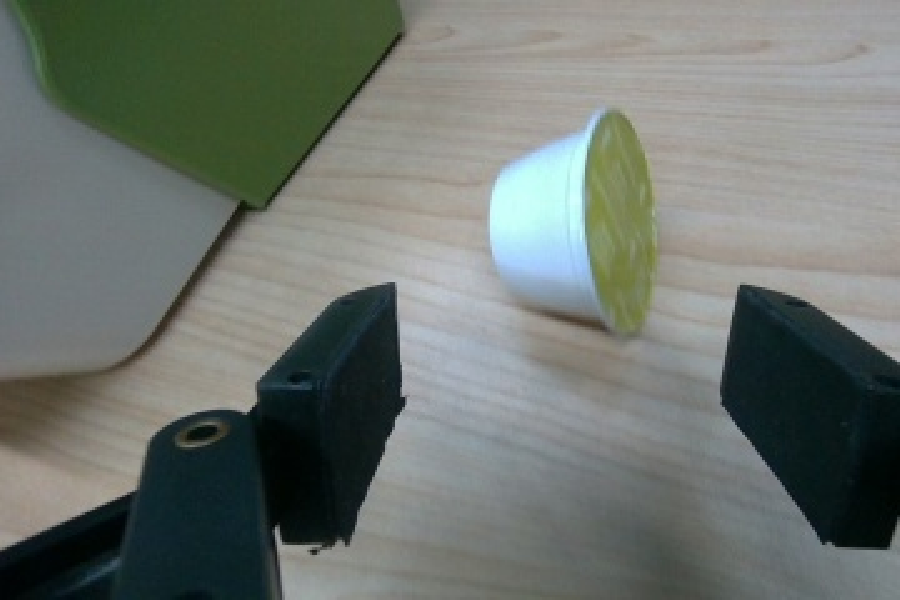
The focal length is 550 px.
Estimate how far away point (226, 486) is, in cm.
5.7
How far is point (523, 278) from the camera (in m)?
0.131
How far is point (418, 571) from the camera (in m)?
0.116
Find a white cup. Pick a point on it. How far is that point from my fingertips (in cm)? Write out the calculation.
Where the fingertips would meet: at (552, 331), depth ≈ 11.2 cm
White cup: at (571, 218), depth ≈ 11.3 cm
Ahead = object depth − fingertip depth = 11.3 − 11.2 = 0.1 cm
Right of the fingertips ≈ 0.4 cm
Down from the fingertips ≈ -2.3 cm
Total distance = √(ahead² + right² + down²) = √(0.1² + 0.4² + (-2.3)²) = 2.3 cm
